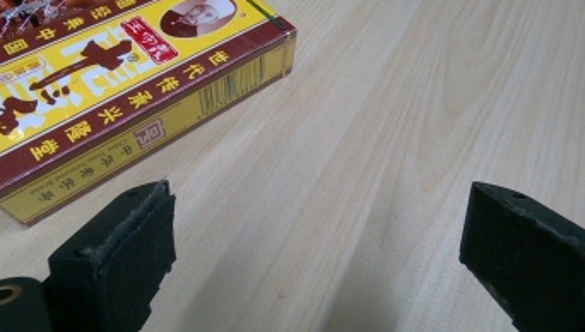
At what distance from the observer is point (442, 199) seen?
0.475 ft

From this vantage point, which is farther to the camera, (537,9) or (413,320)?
(537,9)

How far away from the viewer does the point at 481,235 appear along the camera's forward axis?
0.087 metres

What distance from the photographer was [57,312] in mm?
60

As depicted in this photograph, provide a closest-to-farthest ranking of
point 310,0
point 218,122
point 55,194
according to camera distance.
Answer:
1. point 55,194
2. point 218,122
3. point 310,0

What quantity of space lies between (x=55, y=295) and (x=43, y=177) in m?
0.067

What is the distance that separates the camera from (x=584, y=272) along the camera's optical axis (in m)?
0.061

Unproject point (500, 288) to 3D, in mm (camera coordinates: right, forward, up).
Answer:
(46, 81, -27)

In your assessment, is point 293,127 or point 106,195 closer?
point 106,195

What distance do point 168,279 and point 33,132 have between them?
0.206 feet

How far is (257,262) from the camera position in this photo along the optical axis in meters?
0.125

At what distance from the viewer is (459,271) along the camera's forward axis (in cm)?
13.0

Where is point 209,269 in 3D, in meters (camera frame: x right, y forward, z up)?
(-0.028, 0.121, -0.034)

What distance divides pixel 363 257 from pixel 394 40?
11.6cm

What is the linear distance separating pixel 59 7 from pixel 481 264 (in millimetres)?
195

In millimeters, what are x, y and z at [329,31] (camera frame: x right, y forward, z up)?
(18, 189, 67)

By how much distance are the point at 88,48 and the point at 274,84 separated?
7.4cm

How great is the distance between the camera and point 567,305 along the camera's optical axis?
0.211 feet

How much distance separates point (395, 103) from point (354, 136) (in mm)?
28

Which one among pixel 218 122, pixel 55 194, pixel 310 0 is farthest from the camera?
pixel 310 0

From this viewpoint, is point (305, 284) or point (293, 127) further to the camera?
point (293, 127)

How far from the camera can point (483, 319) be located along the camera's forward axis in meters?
0.123

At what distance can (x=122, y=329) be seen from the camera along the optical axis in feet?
0.215
